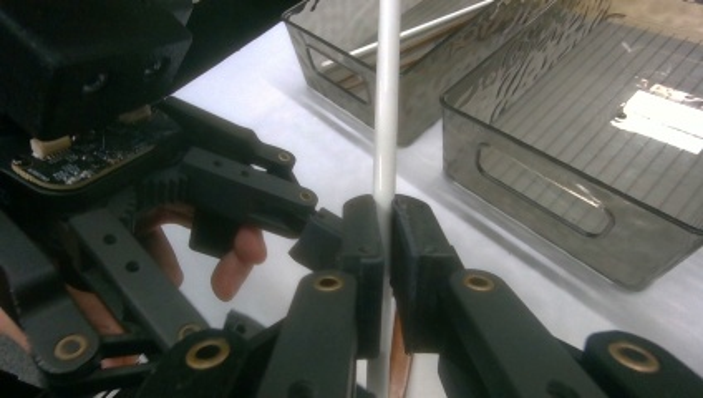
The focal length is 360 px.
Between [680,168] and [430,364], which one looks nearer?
[430,364]

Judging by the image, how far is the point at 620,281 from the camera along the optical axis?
21.2 centimetres

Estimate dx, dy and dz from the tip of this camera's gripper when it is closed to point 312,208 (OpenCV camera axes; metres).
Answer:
(-0.022, -0.004, 0.009)

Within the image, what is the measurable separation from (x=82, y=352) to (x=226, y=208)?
5.9 cm

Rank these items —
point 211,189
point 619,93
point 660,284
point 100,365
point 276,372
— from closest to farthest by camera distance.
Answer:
point 276,372 < point 100,365 < point 211,189 < point 660,284 < point 619,93

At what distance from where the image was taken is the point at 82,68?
92 millimetres

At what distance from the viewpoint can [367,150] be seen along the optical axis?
32.2 cm

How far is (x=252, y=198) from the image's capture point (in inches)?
4.64

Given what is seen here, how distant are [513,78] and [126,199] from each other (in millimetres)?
284

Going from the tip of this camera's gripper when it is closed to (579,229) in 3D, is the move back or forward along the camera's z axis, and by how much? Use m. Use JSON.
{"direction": "forward", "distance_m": 0.097}

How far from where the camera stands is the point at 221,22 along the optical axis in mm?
516

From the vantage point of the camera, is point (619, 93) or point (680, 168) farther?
point (619, 93)

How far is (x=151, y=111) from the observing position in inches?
5.16

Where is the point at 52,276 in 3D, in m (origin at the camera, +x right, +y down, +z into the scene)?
(-0.068, 0.017, 0.081)

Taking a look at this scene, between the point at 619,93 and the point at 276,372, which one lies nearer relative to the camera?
the point at 276,372

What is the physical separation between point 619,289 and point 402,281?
0.677 feet

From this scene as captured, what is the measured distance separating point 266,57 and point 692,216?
1.392ft

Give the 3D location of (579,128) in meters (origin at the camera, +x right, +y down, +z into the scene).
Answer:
(0.182, -0.056, 0.285)

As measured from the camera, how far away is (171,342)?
0.219 feet

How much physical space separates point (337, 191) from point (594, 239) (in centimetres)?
18.2

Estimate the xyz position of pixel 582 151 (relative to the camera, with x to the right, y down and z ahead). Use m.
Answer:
(0.176, -0.036, 0.272)

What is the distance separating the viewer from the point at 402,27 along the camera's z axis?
412 millimetres

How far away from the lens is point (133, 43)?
10.4 centimetres

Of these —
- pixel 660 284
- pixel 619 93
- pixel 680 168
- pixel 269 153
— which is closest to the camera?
pixel 269 153

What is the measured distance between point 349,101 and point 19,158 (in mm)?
264

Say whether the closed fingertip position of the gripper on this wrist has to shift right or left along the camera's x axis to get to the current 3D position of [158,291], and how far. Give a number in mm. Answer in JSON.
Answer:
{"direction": "left", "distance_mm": 48}

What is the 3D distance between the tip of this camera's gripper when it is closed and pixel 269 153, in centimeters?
5.5
